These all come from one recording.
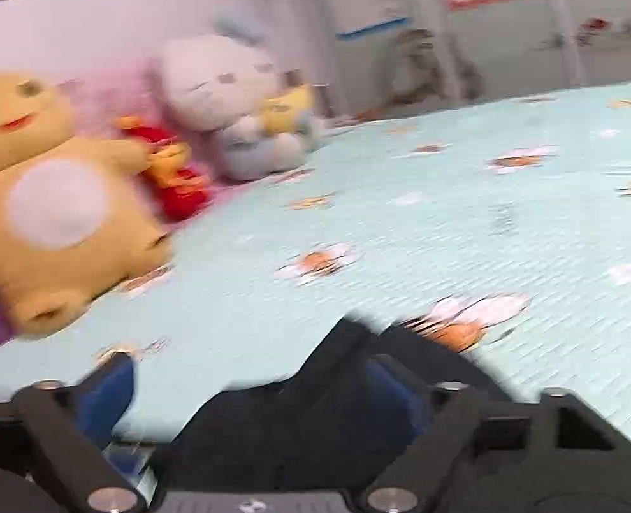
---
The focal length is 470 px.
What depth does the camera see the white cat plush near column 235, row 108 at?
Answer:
around 1.36 meters
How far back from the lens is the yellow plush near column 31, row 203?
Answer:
around 0.81 meters
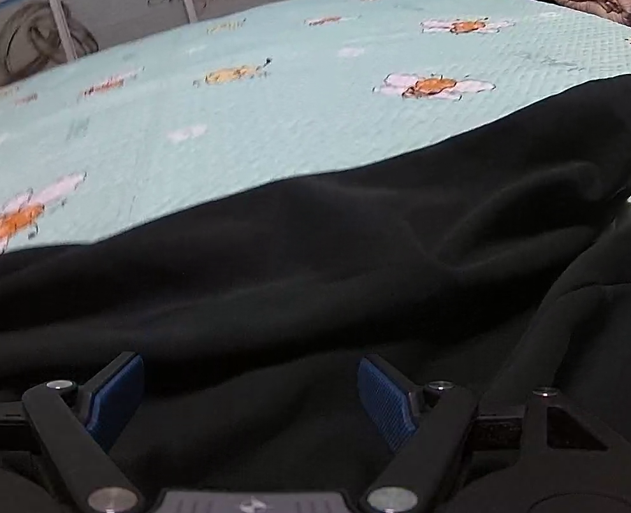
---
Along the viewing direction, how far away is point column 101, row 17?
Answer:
around 2.03 meters
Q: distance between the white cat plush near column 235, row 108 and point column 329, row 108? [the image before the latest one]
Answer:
around 1.30 meters
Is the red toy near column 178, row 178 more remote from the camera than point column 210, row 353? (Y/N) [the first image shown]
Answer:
Y
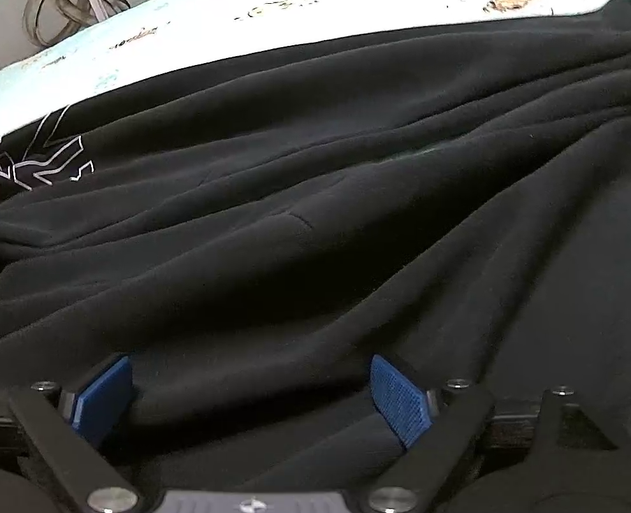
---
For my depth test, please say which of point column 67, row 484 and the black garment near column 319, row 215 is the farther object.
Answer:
the black garment near column 319, row 215
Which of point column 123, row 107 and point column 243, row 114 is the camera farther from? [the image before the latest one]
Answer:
point column 123, row 107
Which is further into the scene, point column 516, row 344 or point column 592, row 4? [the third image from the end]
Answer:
point column 592, row 4
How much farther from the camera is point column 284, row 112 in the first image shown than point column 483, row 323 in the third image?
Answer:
1.25 meters
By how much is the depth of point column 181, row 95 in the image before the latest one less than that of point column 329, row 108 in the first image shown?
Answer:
1.81 meters
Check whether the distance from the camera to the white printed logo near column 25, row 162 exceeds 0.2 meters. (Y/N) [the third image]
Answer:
Y
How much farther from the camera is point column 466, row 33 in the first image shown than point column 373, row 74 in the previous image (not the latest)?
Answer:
1.45 meters
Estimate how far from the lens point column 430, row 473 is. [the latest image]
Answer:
around 0.07 meters
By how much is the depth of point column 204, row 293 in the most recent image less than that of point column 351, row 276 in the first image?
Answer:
0.57 meters
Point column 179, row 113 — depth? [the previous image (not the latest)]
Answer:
around 0.68 meters
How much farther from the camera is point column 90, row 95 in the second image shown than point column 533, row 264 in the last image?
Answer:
0.74 meters
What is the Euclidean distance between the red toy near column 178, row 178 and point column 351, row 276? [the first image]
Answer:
around 0.74 meters
